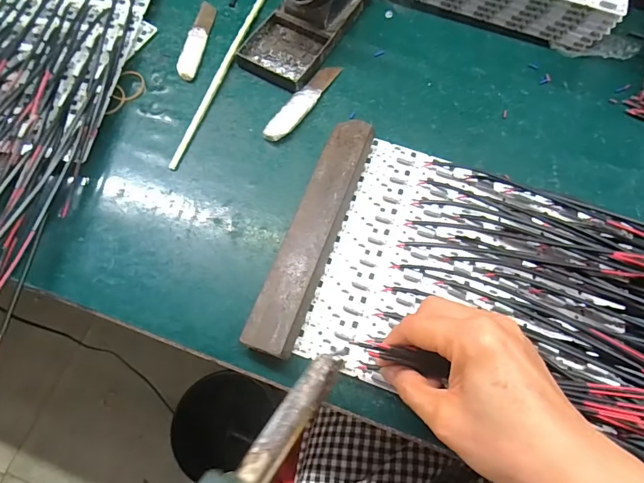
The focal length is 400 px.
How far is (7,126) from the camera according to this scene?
1.077 ft

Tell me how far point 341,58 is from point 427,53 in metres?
0.085

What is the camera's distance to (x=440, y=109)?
37.1cm

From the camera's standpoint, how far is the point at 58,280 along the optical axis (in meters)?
0.305

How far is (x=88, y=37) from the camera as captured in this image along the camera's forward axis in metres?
0.371

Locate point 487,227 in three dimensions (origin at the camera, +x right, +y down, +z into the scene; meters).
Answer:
(0.134, -0.011, 0.323)

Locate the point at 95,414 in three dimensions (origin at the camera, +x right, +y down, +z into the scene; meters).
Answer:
(-0.501, 0.384, 0.883)

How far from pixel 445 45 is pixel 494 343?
1.036ft

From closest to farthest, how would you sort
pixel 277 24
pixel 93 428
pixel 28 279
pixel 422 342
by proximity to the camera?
pixel 422 342 < pixel 28 279 < pixel 277 24 < pixel 93 428

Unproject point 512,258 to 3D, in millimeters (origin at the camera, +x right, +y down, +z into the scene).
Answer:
(149, 13, 314)

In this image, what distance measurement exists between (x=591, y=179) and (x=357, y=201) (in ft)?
0.677

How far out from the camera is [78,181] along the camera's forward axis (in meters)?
0.326

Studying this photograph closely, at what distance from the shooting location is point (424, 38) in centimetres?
39.9

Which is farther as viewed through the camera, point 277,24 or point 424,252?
point 277,24

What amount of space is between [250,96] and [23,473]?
0.960 meters

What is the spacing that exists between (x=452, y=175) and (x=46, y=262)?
332 mm

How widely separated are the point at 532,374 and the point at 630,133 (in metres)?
0.293

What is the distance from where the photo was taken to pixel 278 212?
329 millimetres

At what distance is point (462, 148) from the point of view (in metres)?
0.356

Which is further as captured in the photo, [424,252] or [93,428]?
[93,428]

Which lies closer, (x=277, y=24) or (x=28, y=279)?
(x=28, y=279)

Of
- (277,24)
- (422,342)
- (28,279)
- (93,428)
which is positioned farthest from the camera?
(93,428)

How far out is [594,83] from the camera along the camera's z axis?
38.7 cm
